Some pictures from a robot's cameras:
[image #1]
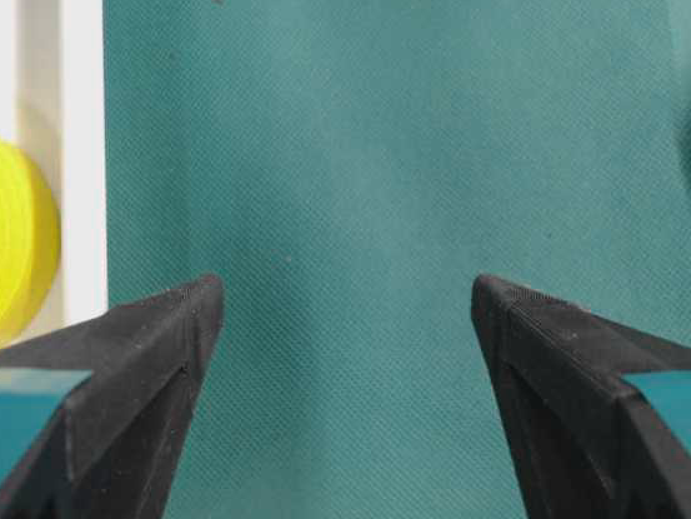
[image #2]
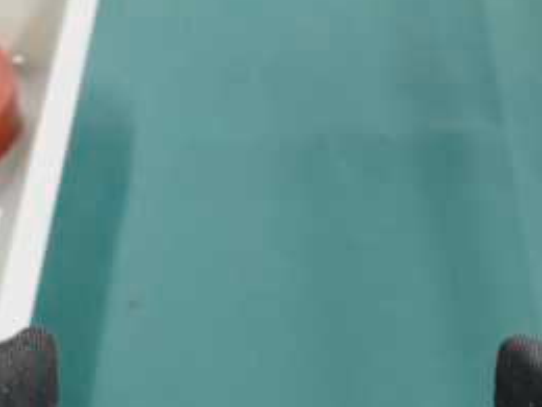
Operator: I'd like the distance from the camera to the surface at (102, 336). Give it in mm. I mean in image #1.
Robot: It's about 121 millimetres away.
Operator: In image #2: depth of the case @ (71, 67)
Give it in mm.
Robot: Its depth is about 453 millimetres.
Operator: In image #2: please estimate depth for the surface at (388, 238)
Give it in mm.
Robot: 449 millimetres from the camera.
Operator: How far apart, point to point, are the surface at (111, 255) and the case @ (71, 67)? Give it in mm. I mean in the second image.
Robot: It comes to 66 millimetres.
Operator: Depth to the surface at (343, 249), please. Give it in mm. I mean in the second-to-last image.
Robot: I'd estimate 225 millimetres.
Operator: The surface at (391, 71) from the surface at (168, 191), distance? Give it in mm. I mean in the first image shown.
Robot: 73 millimetres
